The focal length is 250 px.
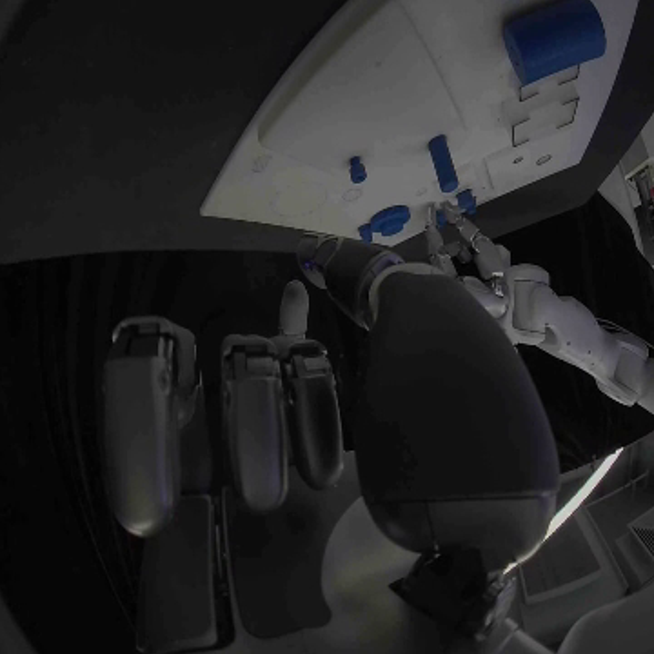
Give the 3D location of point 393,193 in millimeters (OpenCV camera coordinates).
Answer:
(80, -130, 273)

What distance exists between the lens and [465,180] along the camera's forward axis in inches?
10.21

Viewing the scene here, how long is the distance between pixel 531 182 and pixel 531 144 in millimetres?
151

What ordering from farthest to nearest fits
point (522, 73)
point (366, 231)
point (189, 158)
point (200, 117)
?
point (366, 231) > point (189, 158) > point (200, 117) > point (522, 73)

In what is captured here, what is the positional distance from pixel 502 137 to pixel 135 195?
354 mm

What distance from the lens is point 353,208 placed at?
11.49 inches

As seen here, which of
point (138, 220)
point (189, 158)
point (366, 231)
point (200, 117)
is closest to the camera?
point (200, 117)

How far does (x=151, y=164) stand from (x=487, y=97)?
266 mm

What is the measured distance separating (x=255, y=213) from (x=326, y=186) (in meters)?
0.078

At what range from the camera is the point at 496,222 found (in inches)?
19.48

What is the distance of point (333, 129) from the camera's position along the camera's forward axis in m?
0.140

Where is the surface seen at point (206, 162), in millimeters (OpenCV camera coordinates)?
(-97, -101, 162)

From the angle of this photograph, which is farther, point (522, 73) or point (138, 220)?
point (138, 220)

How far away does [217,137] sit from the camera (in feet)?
0.471

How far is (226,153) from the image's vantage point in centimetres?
16.1

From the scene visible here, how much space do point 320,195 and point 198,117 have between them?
0.478 feet

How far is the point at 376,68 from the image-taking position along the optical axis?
99mm

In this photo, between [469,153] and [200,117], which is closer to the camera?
[200,117]

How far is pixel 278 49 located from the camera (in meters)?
0.098

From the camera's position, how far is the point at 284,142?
141mm

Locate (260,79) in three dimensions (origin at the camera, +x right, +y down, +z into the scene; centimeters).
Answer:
(-4.2, -11.6, 11.3)

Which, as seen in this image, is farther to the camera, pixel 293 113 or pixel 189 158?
pixel 189 158

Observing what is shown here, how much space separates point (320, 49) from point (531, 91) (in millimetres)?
160
